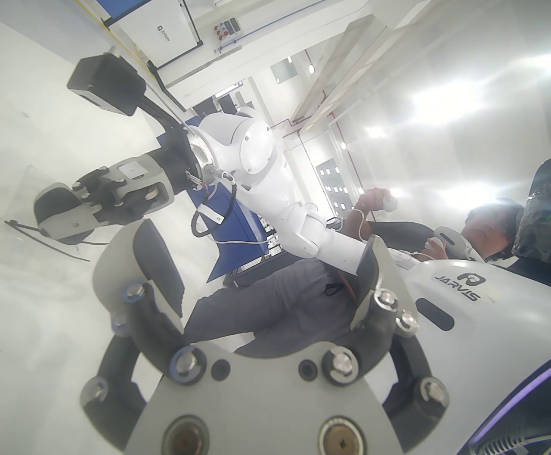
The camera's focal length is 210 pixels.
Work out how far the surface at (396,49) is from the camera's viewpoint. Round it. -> 594cm
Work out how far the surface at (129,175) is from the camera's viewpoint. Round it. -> 21cm
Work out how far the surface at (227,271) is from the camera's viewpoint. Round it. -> 86cm
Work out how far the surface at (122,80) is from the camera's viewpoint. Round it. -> 15cm
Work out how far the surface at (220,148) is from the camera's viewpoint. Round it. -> 26cm
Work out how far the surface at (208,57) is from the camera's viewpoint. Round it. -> 390cm
